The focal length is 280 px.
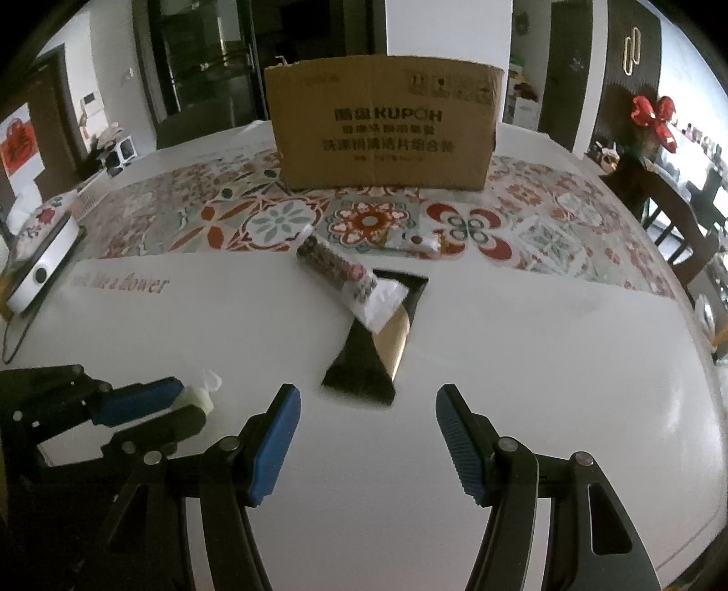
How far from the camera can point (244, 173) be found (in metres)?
0.359

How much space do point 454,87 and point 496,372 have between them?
24.7cm

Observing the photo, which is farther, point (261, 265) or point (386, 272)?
point (261, 265)

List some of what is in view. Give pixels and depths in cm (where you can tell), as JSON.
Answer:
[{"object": "brown cardboard box", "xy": [385, 130], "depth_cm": 23.4}, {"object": "glossy black snack packet", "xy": [373, 350], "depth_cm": 15.8}, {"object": "small white sachet", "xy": [417, 241], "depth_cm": 22.1}, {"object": "longer clear-and-white wrapped bar", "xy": [341, 273]}, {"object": "round white appliance", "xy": [39, 255]}]

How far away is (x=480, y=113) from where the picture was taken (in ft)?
0.678

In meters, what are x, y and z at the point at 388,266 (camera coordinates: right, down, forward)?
(0.015, -0.036, 0.212)

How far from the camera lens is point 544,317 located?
6.95 inches

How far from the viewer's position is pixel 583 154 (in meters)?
1.605

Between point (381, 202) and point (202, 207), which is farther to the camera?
point (202, 207)

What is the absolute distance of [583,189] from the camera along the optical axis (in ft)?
1.047

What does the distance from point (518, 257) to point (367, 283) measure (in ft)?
0.468

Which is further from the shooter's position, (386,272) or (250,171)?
(250,171)

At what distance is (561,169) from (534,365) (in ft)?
1.400

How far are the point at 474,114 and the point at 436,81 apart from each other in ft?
0.166

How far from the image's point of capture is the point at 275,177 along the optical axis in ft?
1.092

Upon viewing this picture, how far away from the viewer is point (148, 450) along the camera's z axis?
0.266ft

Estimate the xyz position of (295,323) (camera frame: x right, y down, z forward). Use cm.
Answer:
(-4.8, 0.7, 18.2)

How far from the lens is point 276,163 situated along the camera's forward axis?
1.206 feet
